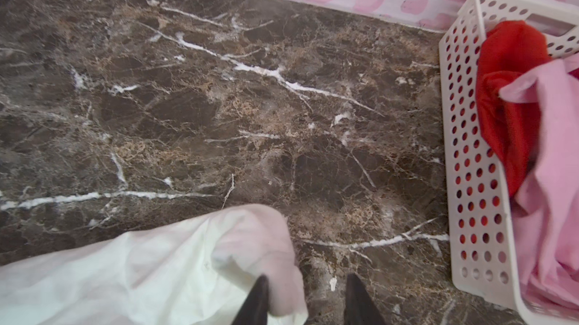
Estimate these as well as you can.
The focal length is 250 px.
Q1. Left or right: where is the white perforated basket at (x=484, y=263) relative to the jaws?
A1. Right

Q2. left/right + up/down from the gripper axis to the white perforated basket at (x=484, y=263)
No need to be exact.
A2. Right 6 in and down 4 in

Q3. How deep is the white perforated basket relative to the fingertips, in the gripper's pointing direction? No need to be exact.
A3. ~4 in

